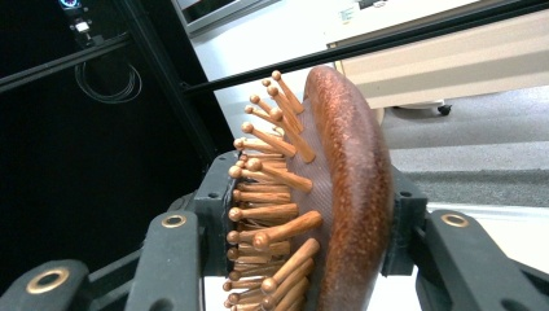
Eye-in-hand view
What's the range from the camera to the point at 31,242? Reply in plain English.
From the viewpoint of this photo, the point at 31,242 is 41.1in away.

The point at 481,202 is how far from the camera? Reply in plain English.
The depth of the point at 481,202 is 41.5in.

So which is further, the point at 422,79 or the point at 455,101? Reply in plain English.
As for the point at 422,79 and the point at 455,101, the farther away is the point at 455,101.

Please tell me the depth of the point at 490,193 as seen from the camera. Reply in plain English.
Looking through the camera, the point at 490,193 is about 42.1in away.

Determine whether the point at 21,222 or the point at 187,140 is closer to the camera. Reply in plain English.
Of the point at 187,140 and the point at 21,222, the one nearer the lens is the point at 21,222.

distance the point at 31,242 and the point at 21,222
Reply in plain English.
In the real scene, the point at 31,242 and the point at 21,222 are separated by 3.5in, point to point.

